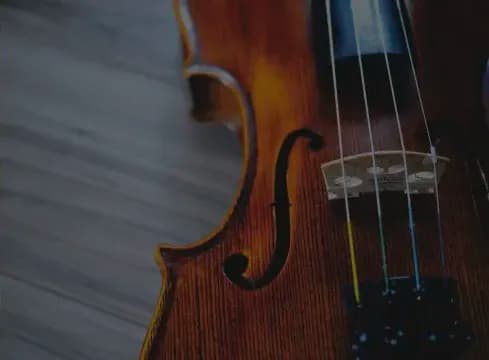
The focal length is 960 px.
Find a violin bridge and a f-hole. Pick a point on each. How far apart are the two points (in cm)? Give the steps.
Violin bridge: at (383, 173), depth: about 38.9 cm
F-hole: at (280, 219), depth: about 38.8 cm
Offset across the image: about 4.6 cm
Depth offset = 38.9 - 38.8 = 0.1 cm
Straight-line distance = sqrt(offset across the image^2 + depth offset^2) = sqrt(4.6^2 + 0.1^2) = 4.6 cm
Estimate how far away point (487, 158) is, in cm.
40.0
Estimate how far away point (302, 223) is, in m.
0.386
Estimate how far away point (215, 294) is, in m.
0.375
